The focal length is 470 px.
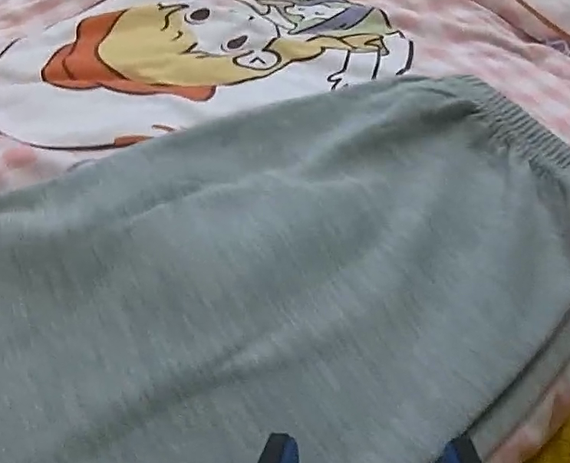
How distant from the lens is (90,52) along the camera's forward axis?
317mm

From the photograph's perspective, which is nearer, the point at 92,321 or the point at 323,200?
the point at 92,321

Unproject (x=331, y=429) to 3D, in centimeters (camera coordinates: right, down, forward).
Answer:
(1.4, 6.5, 14.4)

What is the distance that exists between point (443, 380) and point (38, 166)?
21.2 cm

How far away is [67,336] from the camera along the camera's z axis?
0.510 feet

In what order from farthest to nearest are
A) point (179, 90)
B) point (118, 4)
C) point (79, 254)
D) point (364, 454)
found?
point (118, 4) > point (179, 90) > point (79, 254) > point (364, 454)

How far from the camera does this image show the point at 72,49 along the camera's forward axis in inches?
12.72

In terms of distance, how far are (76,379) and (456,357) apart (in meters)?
0.137

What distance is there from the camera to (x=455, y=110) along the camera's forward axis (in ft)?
0.725

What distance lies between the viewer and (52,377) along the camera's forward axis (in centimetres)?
14.6

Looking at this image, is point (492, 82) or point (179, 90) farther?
point (492, 82)

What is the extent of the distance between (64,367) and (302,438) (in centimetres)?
8.7

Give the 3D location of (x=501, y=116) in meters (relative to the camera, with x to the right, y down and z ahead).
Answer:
(0.107, -0.063, 0.219)

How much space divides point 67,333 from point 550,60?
0.455m

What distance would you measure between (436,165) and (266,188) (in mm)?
81

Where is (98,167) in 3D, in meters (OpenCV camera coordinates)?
(-0.084, -0.031, 0.199)

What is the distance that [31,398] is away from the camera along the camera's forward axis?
0.459ft

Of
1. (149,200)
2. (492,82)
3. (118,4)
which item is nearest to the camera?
(149,200)

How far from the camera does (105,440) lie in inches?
5.24

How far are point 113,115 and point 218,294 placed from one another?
0.481 feet

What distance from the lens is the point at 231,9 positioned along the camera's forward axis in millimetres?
360

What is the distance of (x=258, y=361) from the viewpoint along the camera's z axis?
0.513ft

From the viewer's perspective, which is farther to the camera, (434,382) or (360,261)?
(360,261)
